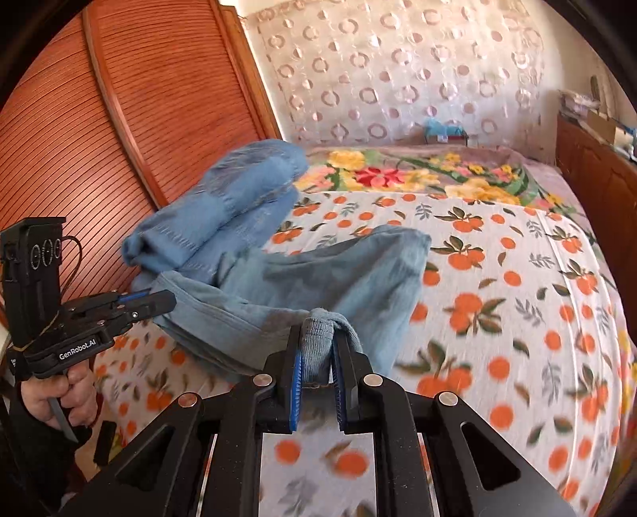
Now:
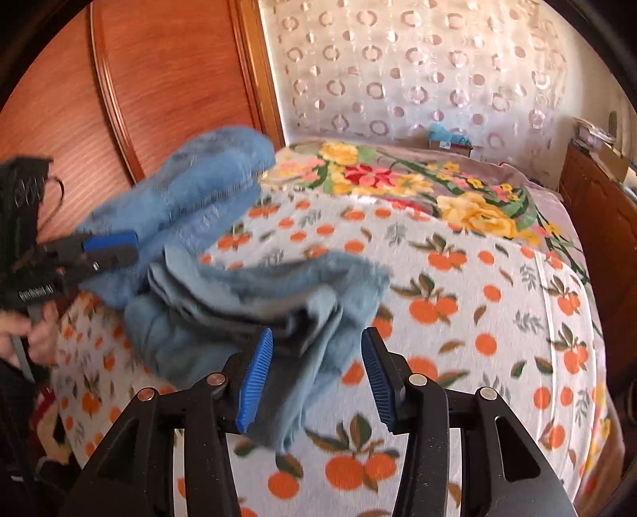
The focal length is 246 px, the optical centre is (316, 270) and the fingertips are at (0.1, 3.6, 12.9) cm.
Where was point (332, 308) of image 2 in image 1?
[393, 264]
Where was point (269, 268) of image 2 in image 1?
[327, 248]
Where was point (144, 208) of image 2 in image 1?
[205, 208]
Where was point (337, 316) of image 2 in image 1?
[399, 269]
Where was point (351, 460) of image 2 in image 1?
[435, 379]
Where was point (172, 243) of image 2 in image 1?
[232, 240]
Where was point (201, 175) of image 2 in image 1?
[252, 179]
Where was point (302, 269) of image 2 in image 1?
[360, 241]
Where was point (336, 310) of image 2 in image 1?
[397, 264]
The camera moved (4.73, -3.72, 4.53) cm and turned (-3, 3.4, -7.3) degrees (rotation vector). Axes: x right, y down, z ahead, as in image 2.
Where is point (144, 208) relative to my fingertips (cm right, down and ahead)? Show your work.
Same point in image 1: (205, 208)
Lens distortion: too large to triangulate
Depth ≈ 21.2 cm
Right of the camera ≈ -18.6 cm
Down from the camera ≈ -6.7 cm
From the fingertips = (right, down, depth) − fingertips = (-18.6, -6.7, 21.2) − (0.1, 3.6, 12.9) = (-18.7, -10.3, 8.3) cm
Between the fingers? no
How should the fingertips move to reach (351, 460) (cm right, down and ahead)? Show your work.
Same point in image 1: (435, 379)
Lens distortion: too large to triangulate
Depth ≈ 12.0 cm
Right of the camera ≈ 2.2 cm
Down from the camera ≈ 12.0 cm
From the fingertips = (right, down, depth) − fingertips = (2.2, 12.0, 12.0) − (0.1, 3.6, 12.9) = (2.1, 8.4, -0.9) cm
Between the fingers? no
